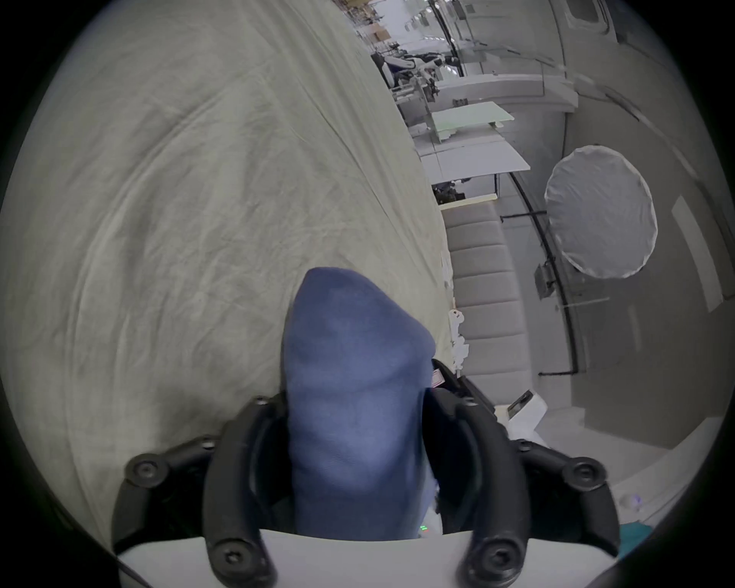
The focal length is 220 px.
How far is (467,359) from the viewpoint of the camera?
890 millimetres

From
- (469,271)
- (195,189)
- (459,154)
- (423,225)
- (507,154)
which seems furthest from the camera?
(459,154)

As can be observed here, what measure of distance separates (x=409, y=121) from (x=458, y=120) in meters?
1.587

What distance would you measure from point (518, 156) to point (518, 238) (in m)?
5.316

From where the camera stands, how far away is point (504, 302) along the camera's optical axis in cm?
89.1

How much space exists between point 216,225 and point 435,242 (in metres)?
0.702

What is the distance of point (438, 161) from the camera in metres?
2.744

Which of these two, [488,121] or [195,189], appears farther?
[488,121]

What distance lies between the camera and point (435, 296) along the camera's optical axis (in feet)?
1.706

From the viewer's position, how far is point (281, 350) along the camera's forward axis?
0.290 feet

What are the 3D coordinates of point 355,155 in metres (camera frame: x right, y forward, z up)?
(-0.012, 0.183, 0.134)

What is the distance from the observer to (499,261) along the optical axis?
0.957 m

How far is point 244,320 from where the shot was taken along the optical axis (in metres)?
0.073

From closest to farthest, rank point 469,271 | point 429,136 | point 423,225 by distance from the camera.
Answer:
1. point 423,225
2. point 469,271
3. point 429,136

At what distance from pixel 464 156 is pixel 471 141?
55.9 cm

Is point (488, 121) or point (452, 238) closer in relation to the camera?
point (452, 238)

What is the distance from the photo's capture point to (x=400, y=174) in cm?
37.1

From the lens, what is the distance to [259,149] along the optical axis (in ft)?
0.264

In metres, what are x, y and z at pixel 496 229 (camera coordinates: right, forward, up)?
(0.695, 1.015, 0.356)

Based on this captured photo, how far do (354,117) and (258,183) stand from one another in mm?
200

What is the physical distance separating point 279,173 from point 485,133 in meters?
4.234

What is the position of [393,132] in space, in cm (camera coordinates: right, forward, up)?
(5.8, 40.4, 36.8)
